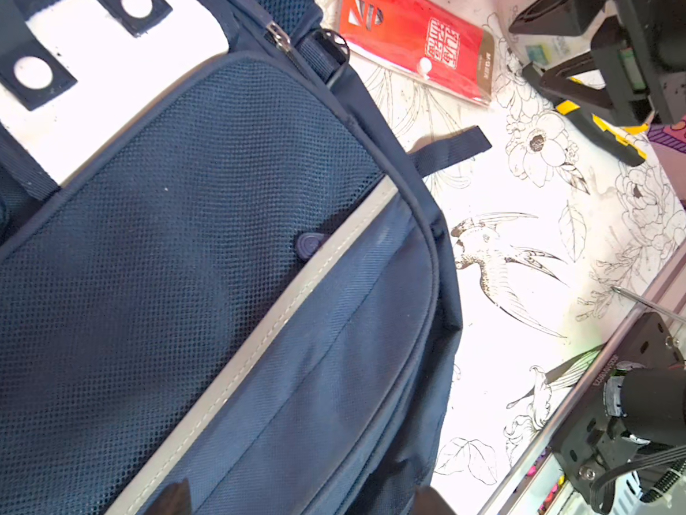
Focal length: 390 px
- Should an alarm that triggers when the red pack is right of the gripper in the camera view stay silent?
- no
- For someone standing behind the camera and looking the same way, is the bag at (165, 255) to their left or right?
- left
